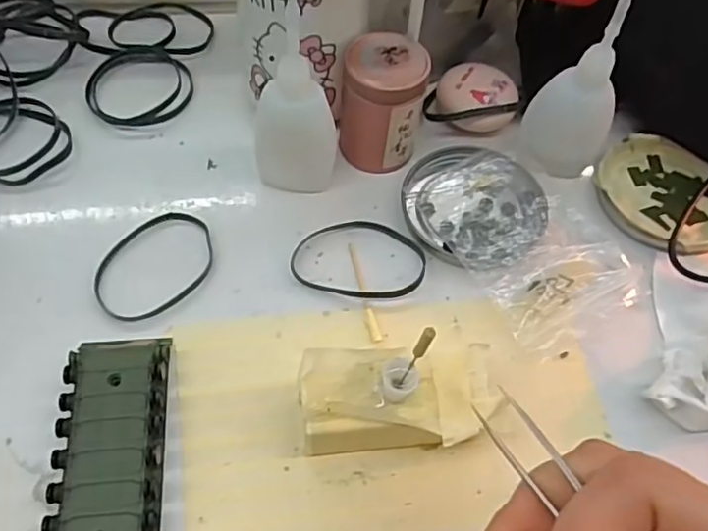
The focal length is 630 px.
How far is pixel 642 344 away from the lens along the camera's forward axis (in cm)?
31.8

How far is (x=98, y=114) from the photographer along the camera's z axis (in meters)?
0.376

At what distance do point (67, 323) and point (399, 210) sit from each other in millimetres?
181

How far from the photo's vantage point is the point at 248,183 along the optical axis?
35.9 cm

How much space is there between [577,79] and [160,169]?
0.233 metres

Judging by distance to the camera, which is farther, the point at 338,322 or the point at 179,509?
the point at 338,322

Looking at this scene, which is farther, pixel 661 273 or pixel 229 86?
pixel 229 86

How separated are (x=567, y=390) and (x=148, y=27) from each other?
1.130 ft

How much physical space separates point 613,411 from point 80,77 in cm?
35.9

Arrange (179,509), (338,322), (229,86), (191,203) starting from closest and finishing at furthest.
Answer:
(179,509)
(338,322)
(191,203)
(229,86)

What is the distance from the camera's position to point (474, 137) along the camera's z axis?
38.2 cm

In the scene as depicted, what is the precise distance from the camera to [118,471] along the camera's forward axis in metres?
0.260

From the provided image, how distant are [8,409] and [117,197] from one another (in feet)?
0.411

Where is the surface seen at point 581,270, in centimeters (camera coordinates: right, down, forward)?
(11.8, 0.3, 32.7)

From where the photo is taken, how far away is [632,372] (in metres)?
0.306

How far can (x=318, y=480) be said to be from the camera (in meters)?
0.274

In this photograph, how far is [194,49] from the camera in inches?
16.29

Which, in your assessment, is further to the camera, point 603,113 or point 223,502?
point 603,113

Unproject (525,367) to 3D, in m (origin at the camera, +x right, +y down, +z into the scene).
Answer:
(0.083, 0.049, 0.305)

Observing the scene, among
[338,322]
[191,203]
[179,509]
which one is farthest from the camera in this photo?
[191,203]

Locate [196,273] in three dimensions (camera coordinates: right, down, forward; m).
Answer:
(-0.081, 0.004, 0.324)

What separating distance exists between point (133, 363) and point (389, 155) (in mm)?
177

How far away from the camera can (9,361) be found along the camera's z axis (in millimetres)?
292
